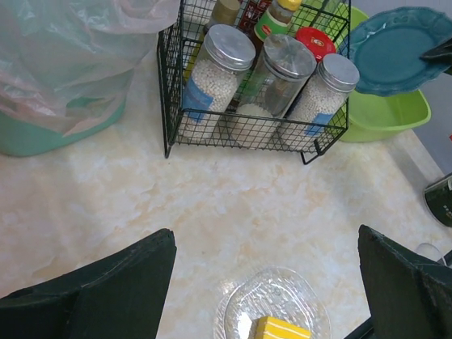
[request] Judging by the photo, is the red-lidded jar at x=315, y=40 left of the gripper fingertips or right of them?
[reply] Right.
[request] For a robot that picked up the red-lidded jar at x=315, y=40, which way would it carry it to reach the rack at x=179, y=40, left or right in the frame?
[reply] Left.
